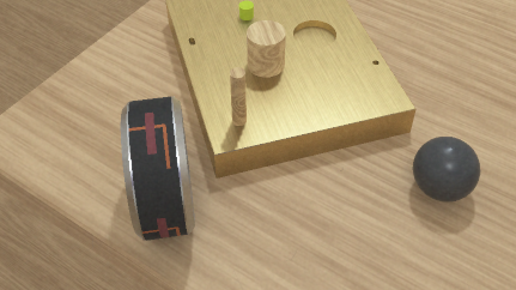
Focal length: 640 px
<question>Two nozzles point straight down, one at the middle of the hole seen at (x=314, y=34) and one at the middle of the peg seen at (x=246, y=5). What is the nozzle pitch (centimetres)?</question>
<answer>5.9</answer>
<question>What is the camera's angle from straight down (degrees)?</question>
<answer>40</answer>
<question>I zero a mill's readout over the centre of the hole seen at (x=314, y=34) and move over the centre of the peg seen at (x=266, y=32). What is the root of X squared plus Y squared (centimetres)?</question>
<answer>5.3</answer>
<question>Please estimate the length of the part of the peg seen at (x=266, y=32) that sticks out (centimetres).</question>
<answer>3.1</answer>
